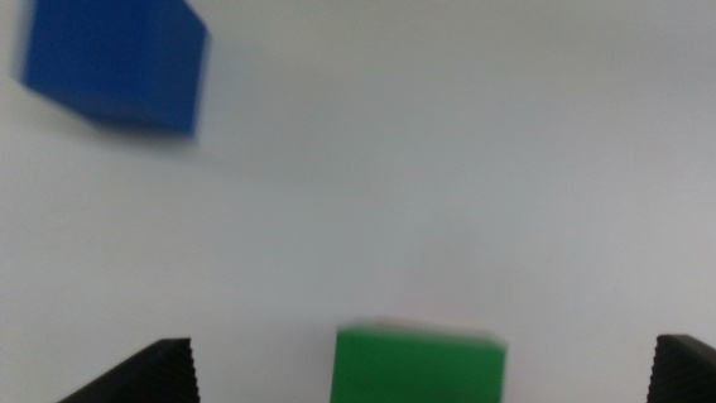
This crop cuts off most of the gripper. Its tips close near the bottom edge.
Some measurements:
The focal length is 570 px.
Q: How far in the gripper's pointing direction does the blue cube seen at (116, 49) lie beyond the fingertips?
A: Measured along the approach axis, the fingertips are short of the blue cube seen at (116, 49) by 11 cm.
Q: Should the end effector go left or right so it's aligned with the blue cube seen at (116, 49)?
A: The blue cube seen at (116, 49) lies to the gripper's left.
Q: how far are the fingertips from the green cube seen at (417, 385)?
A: The straight-line distance between the gripper tips and the green cube seen at (417, 385) is 5 cm.
